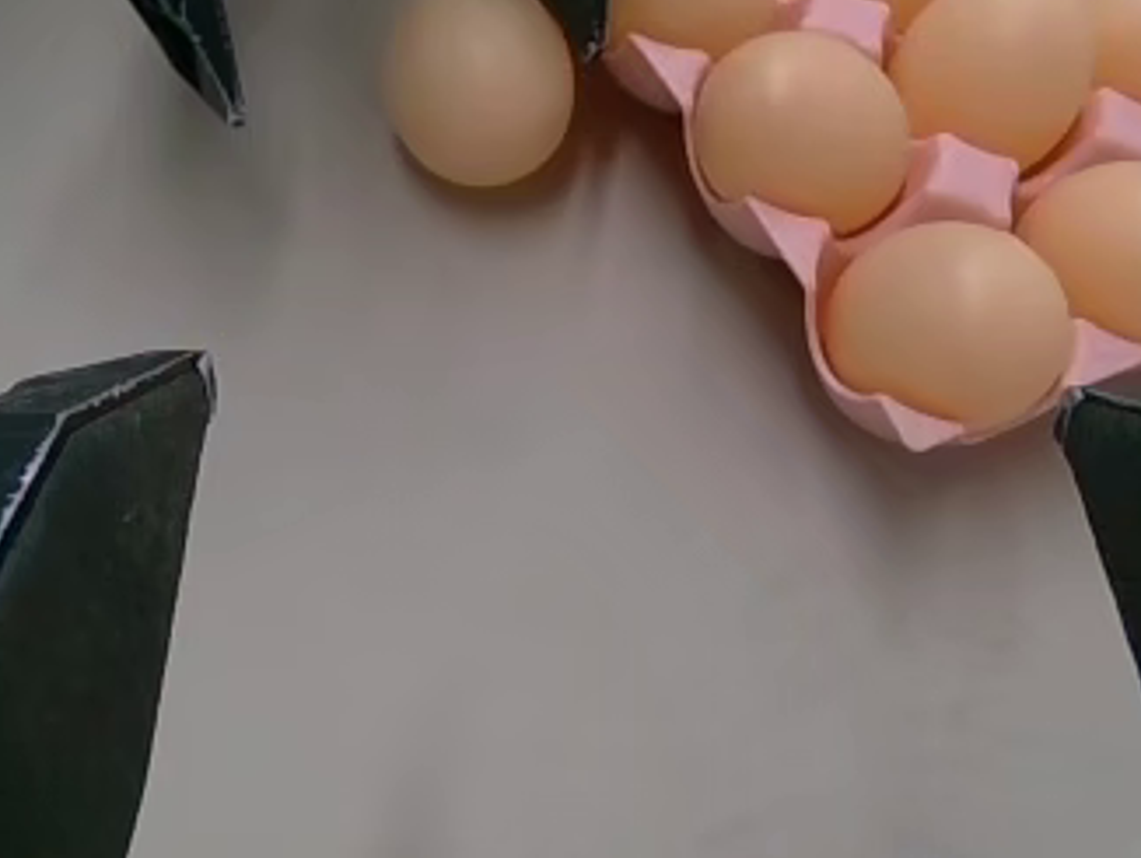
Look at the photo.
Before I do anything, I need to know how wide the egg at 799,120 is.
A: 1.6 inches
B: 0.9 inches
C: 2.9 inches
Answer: A
